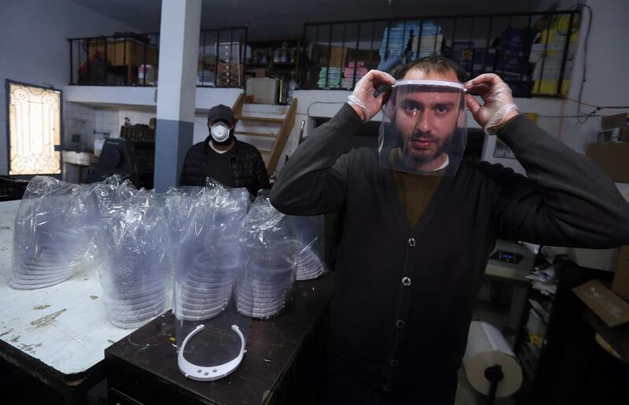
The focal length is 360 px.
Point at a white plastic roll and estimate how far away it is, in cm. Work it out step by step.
Pixel: (488, 357)
Edge pixels: (472, 322), (508, 395)
Apparent size = sqrt((508 - 472)**2 + (395 - 322)**2) = 81 px
Actual size ~ 38.2 cm
Depth = focal length * actual size / apparent size = 360 * 38.2 / 81 = 169.8 cm
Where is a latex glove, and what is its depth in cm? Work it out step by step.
Pixel: (492, 102)
Edge pixels: (480, 75), (501, 127)
Apparent size = sqrt((501 - 480)**2 + (127 - 75)**2) = 56 px
Actual size ~ 14.2 cm
Depth = focal length * actual size / apparent size = 360 * 14.2 / 56 = 91.3 cm
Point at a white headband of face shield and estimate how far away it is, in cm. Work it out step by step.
Pixel: (432, 83)
Edge pixels: (395, 82), (465, 86)
Apparent size = sqrt((465 - 395)**2 + (86 - 82)**2) = 70 px
Actual size ~ 16.4 cm
Depth = focal length * actual size / apparent size = 360 * 16.4 / 70 = 84.3 cm
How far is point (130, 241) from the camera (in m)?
0.909
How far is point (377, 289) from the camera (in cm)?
90.7
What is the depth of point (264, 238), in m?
0.950
